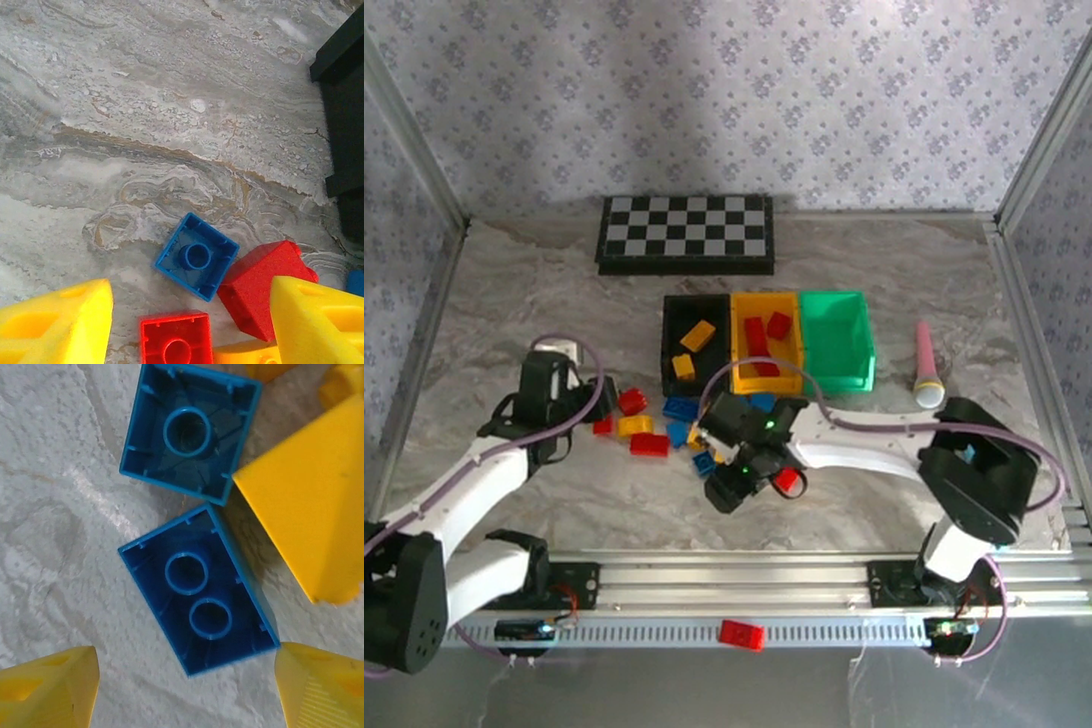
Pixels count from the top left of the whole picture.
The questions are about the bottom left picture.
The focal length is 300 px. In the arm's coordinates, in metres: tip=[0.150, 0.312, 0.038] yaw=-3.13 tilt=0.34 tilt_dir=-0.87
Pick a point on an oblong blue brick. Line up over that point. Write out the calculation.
Oblong blue brick: at (199, 591)
Where the gripper would land: (189, 652)
Offset right in the image ~ 0.003 m
Offset up in the image ~ 0.020 m
Image right, in the arm's axes = (cos(yaw), sin(yaw)) = (cos(-3.13), sin(-3.13)) = (-1.000, -0.012)
Image up, in the arm's axes = (-sin(yaw), cos(yaw)) = (0.012, -1.000)
Move = offset right * image right + offset up * image up = 0.003 * (-1.000, -0.012) + 0.020 * (0.012, -1.000) = (-0.003, -0.020) m
Target = tip + move = (0.150, 0.312) + (-0.003, -0.020) = (0.147, 0.292) m
Length of the move = sqrt((-0.003)**2 + (-0.020)**2) = 0.02022 m
Lined up before the move (within 0.02 m)? 0.02022 >= 0.02, so no
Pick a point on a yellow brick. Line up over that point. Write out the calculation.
Yellow brick: at (327, 523)
Where the gripper would land: (189, 652)
Offset right in the image ~ 0.037 m
Offset up in the image ~ 0.044 m
Image right, in the arm's axes = (cos(yaw), sin(yaw)) = (cos(-3.13), sin(-3.13)) = (-1.000, -0.012)
Image up, in the arm's axes = (-sin(yaw), cos(yaw)) = (0.012, -1.000)
Move = offset right * image right + offset up * image up = 0.037 * (-1.000, -0.012) + 0.044 * (0.012, -1.000) = (-0.036, -0.044) m
Target = tip + move = (0.150, 0.312) + (-0.036, -0.044) = (0.114, 0.268) m
Length of the move = sqrt((-0.036)**2 + (-0.044)**2) = 0.057 m
Lined up before the move (within 0.02 m)? 0.057 >= 0.02, so no
